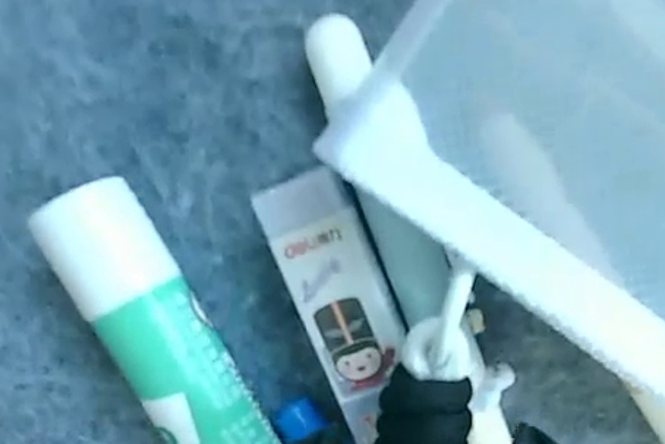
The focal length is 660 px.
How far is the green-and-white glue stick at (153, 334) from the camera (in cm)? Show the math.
True size ~ 1.8 cm
Edge pixels: (113, 360), (199, 306)
Apparent size = sqrt((199 - 113)**2 + (360 - 306)**2) = 102 px
Depth = focal length * true size / apparent size = 660 * 1.8 / 102 = 11.6 cm
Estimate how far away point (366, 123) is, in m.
0.096
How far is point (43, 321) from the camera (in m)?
0.138
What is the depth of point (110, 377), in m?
0.140
